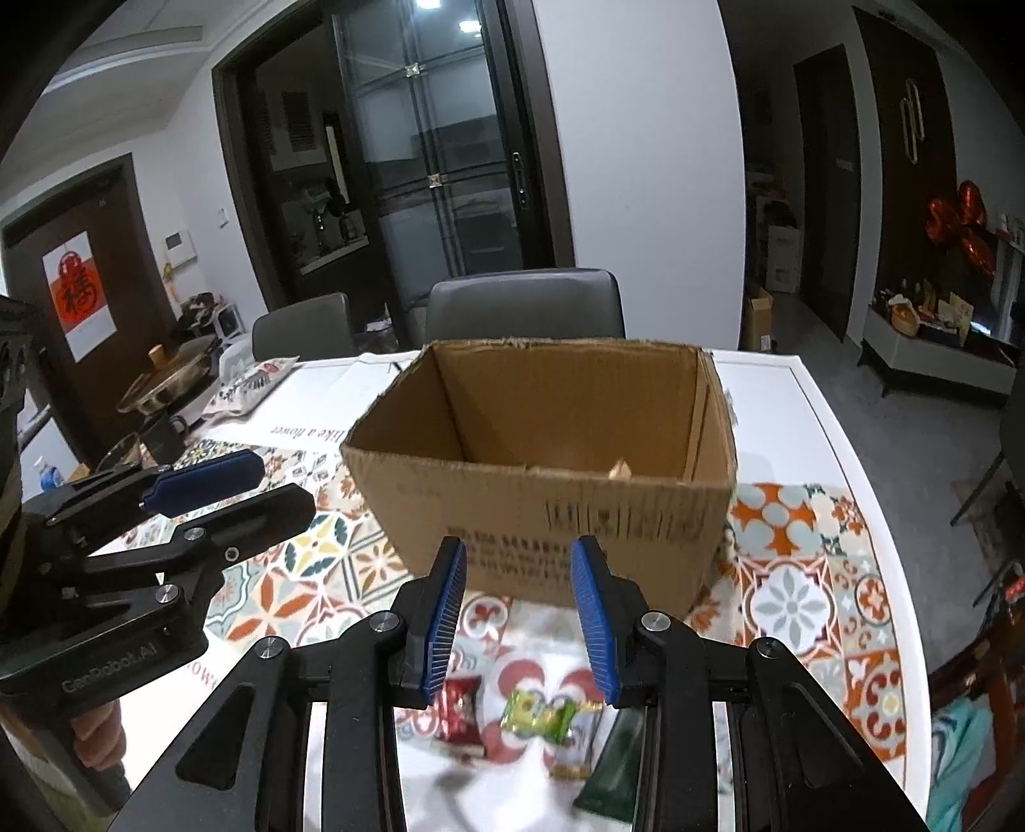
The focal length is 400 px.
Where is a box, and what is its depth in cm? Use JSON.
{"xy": [492, 443], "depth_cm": 39.0}
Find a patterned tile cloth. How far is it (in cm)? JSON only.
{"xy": [795, 570], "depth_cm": 26.2}
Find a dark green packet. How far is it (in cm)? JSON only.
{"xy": [614, 775], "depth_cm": 17.0}
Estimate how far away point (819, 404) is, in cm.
42.0
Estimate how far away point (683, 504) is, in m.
0.17
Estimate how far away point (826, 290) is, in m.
2.10
